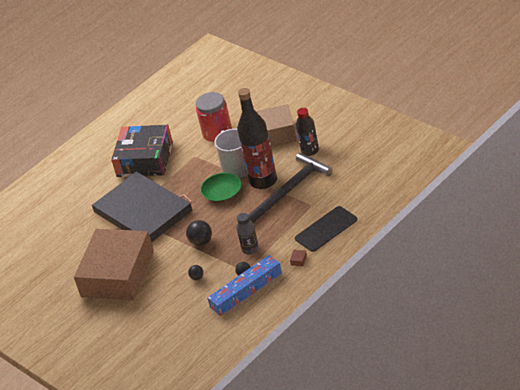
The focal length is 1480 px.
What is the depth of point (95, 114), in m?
5.780
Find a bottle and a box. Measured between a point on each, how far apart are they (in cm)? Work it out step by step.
Bottle: pixel (255, 145), depth ≈ 381.2 cm
Box: pixel (142, 206), depth ≈ 389.9 cm
Offset across the image ≈ 33.9 cm
Depth offset = 389.9 - 381.2 = 8.7 cm
Total distance = √(offset across the image² + depth offset²) = √(33.9² + 8.7²) = 35.0 cm
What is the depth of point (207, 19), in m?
6.136
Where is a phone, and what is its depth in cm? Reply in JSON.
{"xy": [326, 228], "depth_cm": 374.7}
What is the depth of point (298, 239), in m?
3.736
